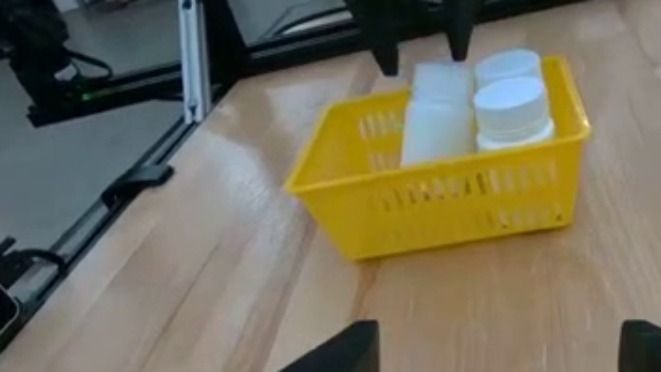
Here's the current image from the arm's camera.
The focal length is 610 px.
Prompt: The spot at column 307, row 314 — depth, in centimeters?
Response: 32.1 cm

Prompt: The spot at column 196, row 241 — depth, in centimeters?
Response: 43.5 cm

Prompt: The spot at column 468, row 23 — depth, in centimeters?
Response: 33.1 cm

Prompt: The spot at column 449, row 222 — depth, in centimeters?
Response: 31.2 cm

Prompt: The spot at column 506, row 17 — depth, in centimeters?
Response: 64.4 cm

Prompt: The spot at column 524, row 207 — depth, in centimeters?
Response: 29.8 cm

